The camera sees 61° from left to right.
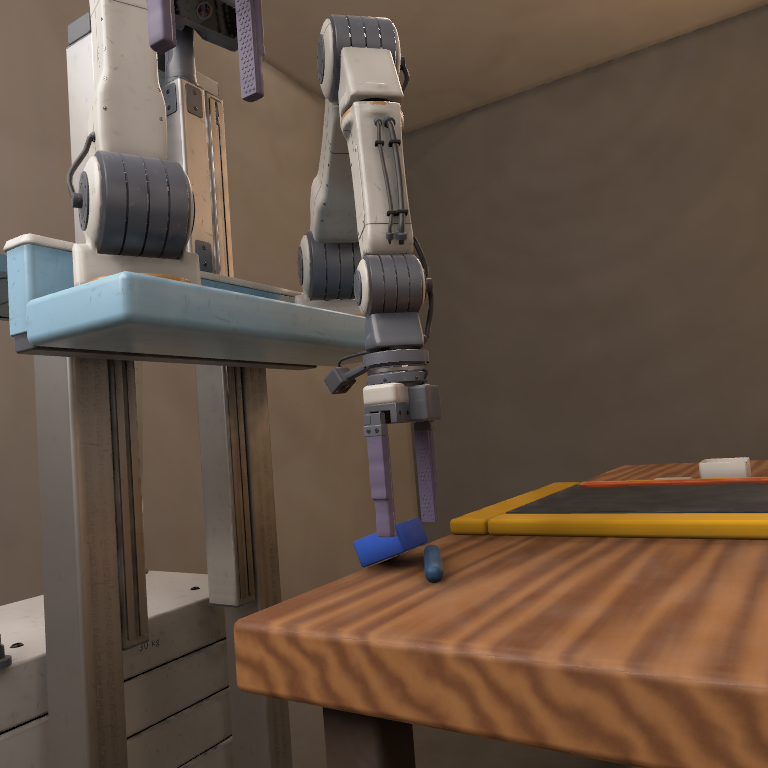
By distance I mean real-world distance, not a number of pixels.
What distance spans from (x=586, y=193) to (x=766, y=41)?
0.926 m

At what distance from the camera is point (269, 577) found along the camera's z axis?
105.1cm

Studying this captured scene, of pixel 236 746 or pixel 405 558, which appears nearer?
pixel 405 558

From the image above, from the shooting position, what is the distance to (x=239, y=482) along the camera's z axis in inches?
40.22

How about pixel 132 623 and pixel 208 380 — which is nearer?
pixel 132 623

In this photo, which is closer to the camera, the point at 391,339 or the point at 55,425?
the point at 391,339

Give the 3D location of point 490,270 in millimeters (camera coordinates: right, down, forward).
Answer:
(560, -597, 3435)

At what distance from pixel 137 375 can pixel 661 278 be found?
2.472 m

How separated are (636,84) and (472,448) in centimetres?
193.2

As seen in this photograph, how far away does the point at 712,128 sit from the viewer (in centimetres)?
289.1

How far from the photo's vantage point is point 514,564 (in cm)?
67.4

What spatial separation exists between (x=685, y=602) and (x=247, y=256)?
2421mm

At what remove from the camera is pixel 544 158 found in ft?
10.802

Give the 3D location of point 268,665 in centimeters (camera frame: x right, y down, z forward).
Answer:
(-9.3, 22.6, 52.5)

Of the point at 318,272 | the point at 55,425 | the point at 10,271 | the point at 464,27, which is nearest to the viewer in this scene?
the point at 10,271

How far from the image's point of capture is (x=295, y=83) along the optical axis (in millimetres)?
3090

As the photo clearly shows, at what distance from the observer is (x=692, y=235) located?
292.6 centimetres

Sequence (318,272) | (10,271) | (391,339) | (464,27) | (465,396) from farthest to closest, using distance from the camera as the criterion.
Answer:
(465,396) > (464,27) > (318,272) > (10,271) > (391,339)

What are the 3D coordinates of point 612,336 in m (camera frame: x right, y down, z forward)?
(1.085, -0.226, 3.101)

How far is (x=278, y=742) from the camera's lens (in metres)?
1.029

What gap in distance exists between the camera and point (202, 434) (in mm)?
1039

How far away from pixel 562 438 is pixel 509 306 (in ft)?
2.380

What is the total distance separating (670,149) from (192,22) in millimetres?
2655
